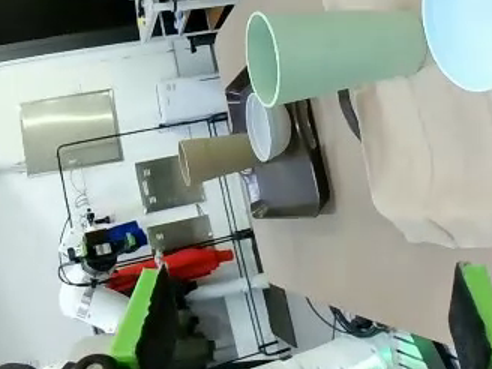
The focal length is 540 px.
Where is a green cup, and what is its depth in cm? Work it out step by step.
Location: (303, 56)
Edge pixels: (335, 11), (336, 90)
Span in the image = √((336 - 335)² + (90 - 11)²) = 79 px
True span ≈ 7.2 cm
Depth = focal length × true span / span in the image = 540 × 7.2 / 79 = 49.2 cm
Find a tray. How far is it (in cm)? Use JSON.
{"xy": [290, 183], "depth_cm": 94.0}
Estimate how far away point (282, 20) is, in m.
0.451
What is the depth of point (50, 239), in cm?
425.7
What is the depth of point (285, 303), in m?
4.733
